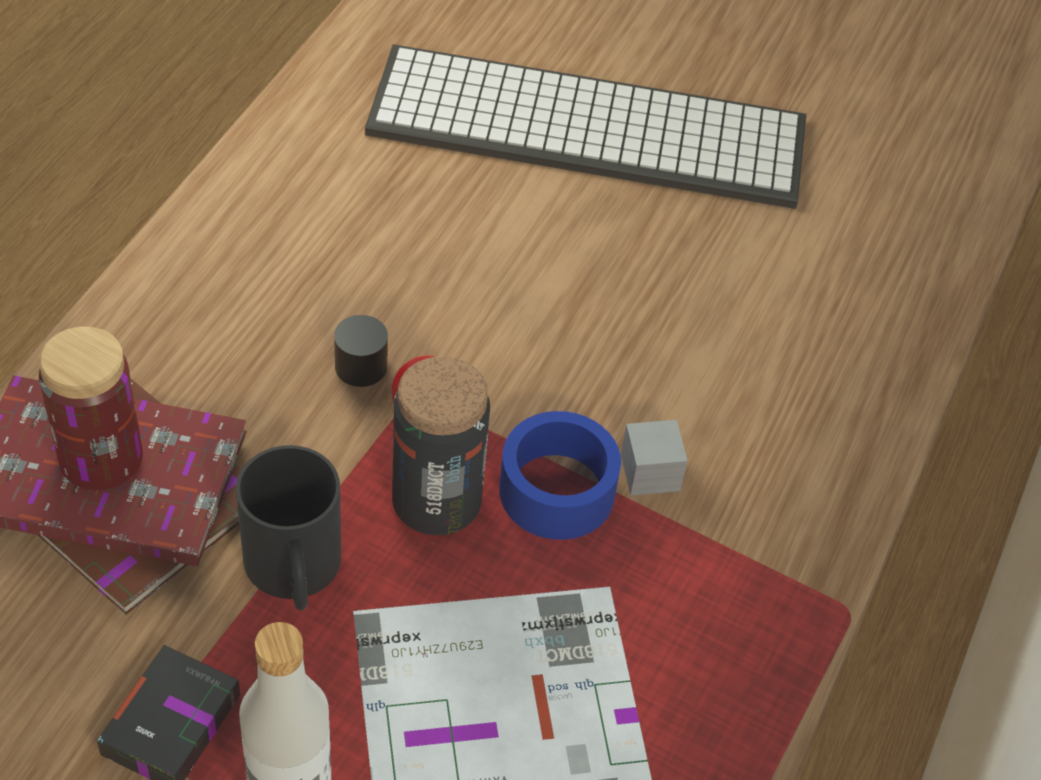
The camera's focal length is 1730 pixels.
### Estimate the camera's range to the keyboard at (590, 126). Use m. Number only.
1.73

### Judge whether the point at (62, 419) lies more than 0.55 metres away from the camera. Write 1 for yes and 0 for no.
1

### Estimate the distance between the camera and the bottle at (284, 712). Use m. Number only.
1.13

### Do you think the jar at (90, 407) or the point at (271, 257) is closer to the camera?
jar at (90, 407)

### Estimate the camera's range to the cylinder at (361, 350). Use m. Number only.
1.49

